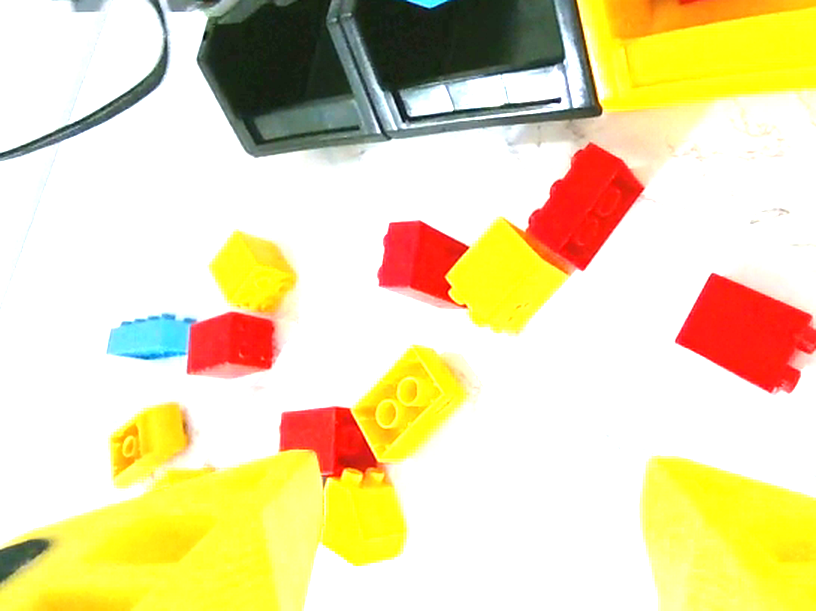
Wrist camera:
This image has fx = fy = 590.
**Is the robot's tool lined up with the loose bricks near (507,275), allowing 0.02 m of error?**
no

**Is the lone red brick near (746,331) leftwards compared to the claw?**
no

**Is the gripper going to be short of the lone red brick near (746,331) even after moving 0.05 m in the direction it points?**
yes

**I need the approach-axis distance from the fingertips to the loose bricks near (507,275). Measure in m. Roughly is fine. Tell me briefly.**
Still 0.16 m.

